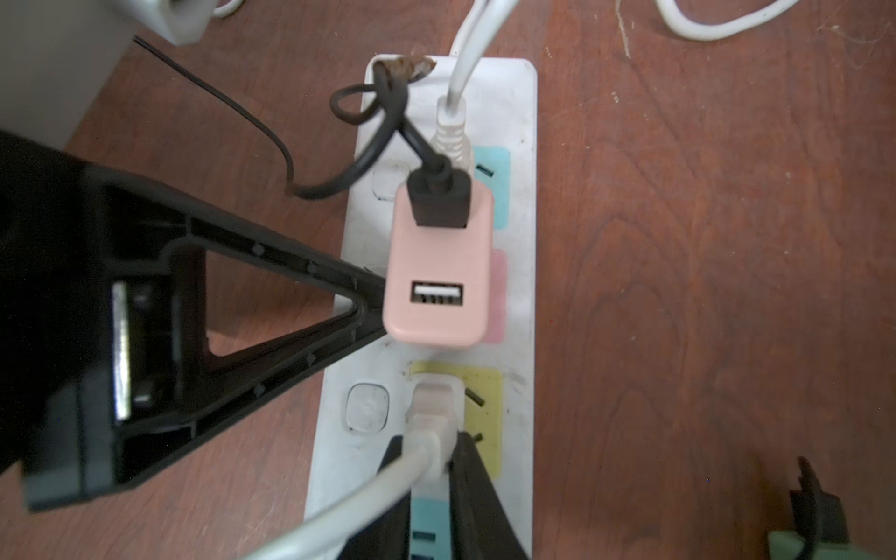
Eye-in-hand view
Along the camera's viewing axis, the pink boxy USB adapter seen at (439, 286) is 75 mm out.
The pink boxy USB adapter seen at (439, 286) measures 24 mm across.
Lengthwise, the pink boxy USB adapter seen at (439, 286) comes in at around 35 mm.
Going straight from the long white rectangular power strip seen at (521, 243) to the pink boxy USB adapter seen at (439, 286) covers 62 mm.
